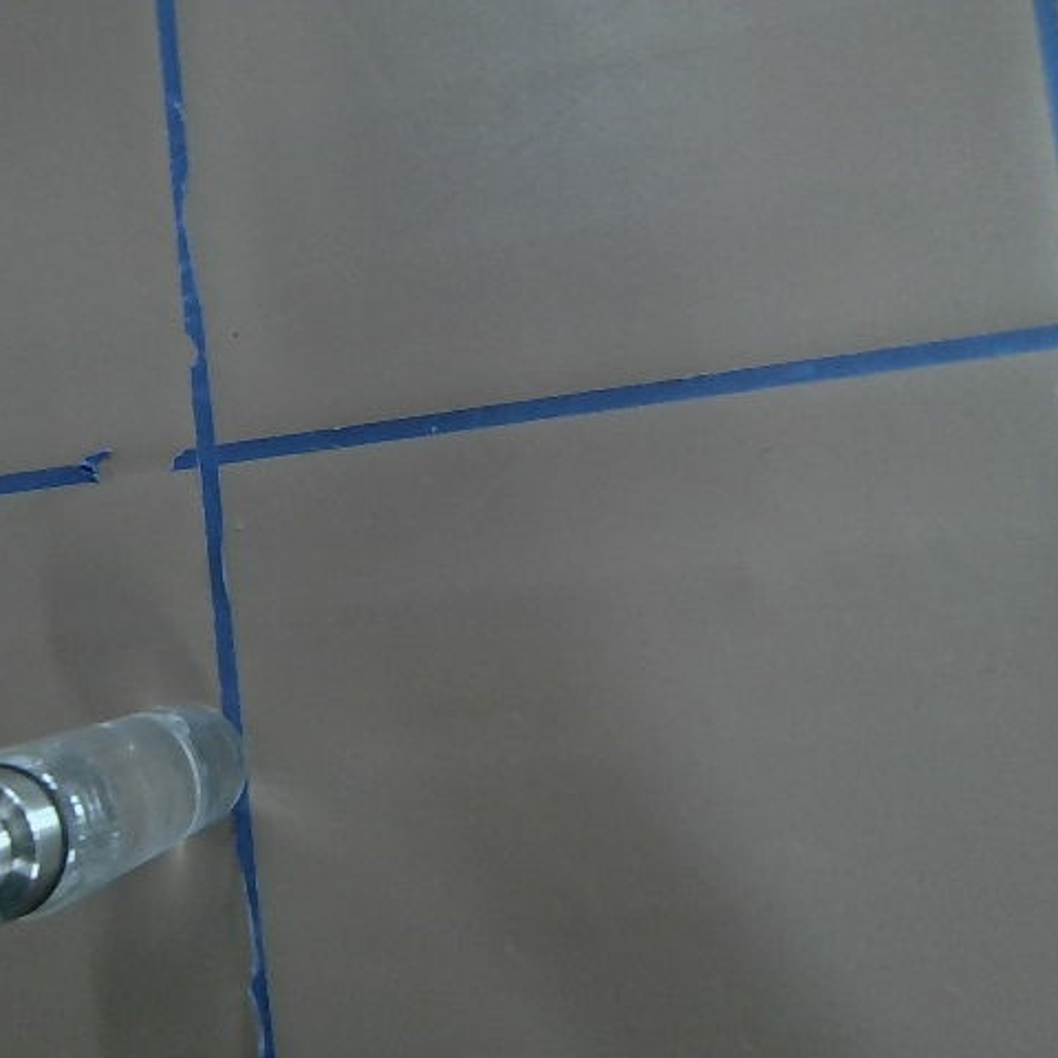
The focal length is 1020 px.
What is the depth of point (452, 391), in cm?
48.0
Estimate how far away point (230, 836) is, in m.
0.49
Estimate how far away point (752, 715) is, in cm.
45.1
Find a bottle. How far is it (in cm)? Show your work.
Pixel: (45, 821)
Edges: (18, 746), (61, 906)
Apparent size = √((61 − 18)² + (906 − 746)²) = 166 px
Physical size ≈ 5.7 cm
Depth = focal length × physical size ÷ apparent size = 1020 × 5.7 ÷ 166 = 35.0 cm
